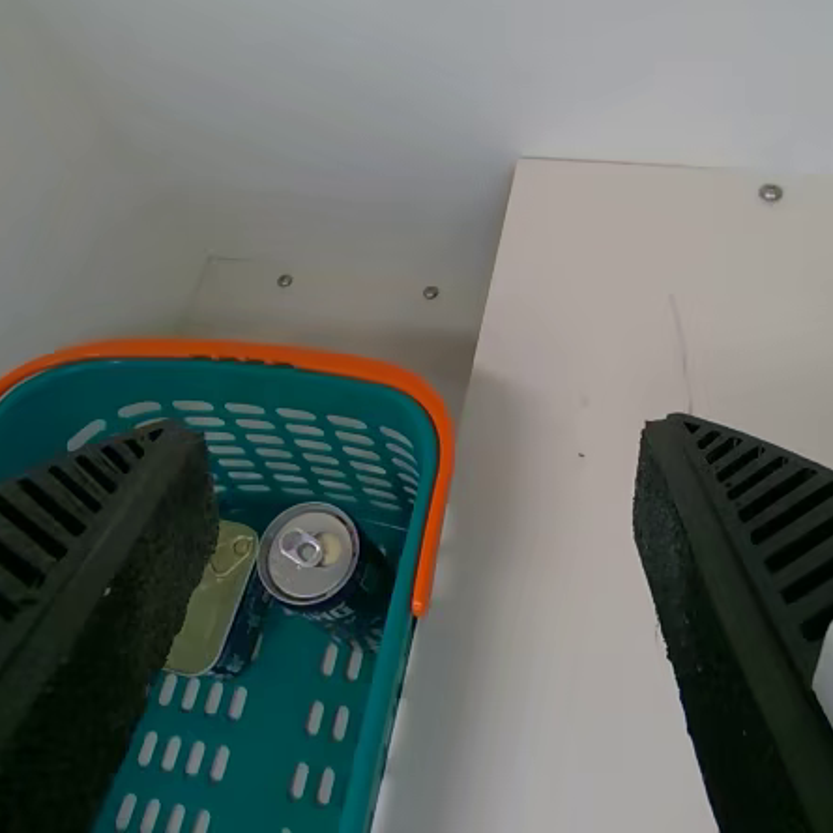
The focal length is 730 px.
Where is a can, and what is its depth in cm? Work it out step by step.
Pixel: (321, 569)
Edge pixels: (305, 616), (353, 523)
Span in pixels = √((353 − 305)² + (616 − 523)²) = 105 px
Physical span ≈ 5.3 cm
Distance = focal length × physical span / span in pixels = 730 × 5.3 / 105 = 36.8 cm
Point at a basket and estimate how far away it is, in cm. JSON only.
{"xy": [276, 749], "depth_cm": 47.6}
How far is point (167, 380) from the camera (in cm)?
43.2
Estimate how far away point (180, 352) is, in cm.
41.8
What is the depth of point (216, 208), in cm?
62.3
